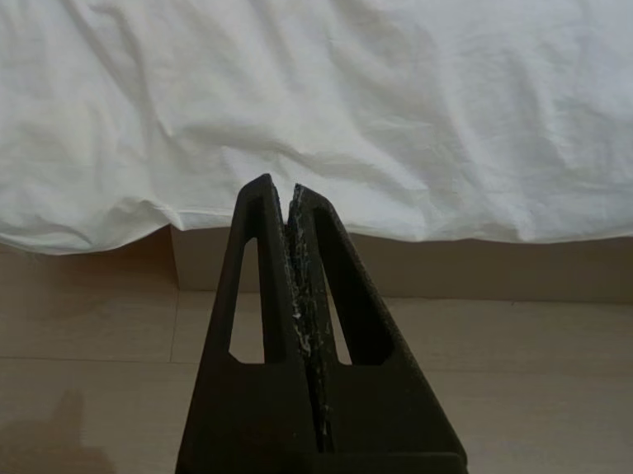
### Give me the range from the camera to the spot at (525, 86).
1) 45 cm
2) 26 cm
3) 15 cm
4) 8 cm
1)

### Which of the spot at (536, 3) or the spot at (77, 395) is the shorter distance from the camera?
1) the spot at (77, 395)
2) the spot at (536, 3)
2)

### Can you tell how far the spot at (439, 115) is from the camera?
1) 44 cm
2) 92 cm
1)

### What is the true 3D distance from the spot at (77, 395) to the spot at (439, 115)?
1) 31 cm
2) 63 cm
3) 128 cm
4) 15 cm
2)

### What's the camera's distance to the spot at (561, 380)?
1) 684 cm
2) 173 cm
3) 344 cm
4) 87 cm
4)

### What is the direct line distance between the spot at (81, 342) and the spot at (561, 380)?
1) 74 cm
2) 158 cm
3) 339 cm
1)

